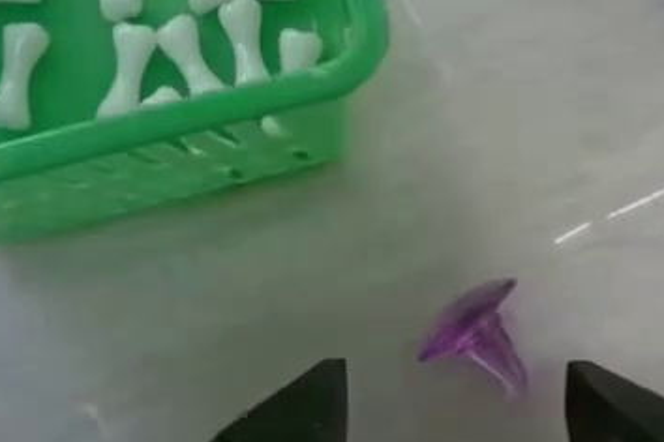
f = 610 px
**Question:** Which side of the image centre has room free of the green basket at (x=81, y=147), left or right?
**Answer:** Right

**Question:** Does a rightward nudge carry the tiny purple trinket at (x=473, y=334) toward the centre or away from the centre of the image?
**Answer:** Away from the centre

